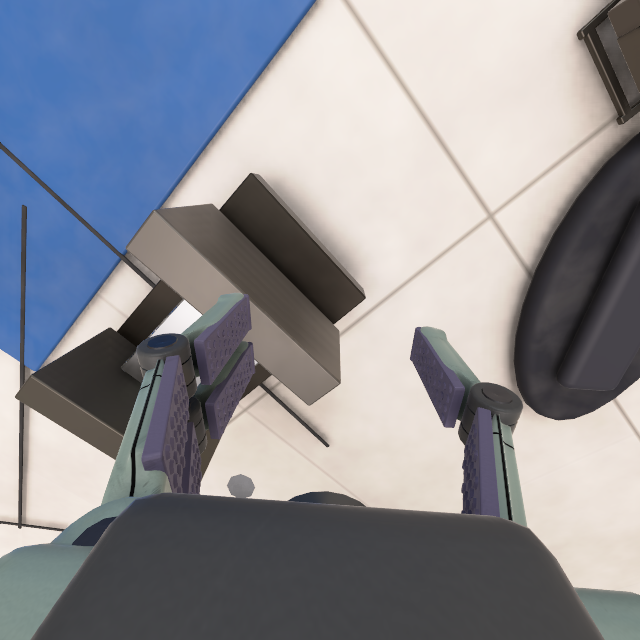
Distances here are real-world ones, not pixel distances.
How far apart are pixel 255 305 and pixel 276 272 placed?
7.8 centimetres

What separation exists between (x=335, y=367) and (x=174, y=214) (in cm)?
15.6

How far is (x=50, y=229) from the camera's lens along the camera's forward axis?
1.103 ft

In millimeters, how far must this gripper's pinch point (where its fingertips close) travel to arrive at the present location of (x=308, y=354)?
77

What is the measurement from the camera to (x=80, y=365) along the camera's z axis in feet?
0.855

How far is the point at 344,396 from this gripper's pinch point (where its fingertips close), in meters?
0.312

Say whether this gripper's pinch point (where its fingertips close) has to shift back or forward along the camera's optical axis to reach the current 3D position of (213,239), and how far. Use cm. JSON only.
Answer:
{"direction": "forward", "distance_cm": 7.4}

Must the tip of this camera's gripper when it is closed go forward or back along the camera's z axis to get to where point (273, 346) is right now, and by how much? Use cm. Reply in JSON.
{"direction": "forward", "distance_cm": 7.3}

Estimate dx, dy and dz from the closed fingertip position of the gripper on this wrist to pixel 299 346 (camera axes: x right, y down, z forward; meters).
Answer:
(-0.020, 0.004, 0.073)

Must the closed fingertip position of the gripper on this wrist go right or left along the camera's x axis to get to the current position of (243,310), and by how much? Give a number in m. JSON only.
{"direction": "left", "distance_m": 0.040}

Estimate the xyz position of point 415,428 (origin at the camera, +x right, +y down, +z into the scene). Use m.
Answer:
(0.149, 0.169, 0.445)

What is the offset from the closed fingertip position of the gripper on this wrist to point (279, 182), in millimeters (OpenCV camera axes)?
(-49, -165, 179)

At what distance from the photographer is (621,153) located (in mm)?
268

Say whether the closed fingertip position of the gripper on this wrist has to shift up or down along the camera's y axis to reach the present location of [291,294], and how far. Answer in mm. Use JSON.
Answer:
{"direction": "up", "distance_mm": 38}

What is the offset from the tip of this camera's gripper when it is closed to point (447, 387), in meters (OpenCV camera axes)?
(0.039, 0.009, -0.032)

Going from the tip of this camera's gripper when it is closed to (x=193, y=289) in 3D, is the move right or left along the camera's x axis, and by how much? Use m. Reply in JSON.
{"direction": "left", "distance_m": 0.089}

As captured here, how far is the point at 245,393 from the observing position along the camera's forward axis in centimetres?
35.3

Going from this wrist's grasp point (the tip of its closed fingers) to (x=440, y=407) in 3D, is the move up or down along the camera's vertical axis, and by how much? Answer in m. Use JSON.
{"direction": "down", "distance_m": 0.018}

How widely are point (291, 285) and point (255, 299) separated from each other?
0.080 m

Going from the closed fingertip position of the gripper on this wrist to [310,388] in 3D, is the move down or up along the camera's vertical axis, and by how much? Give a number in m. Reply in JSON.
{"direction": "down", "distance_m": 0.038}
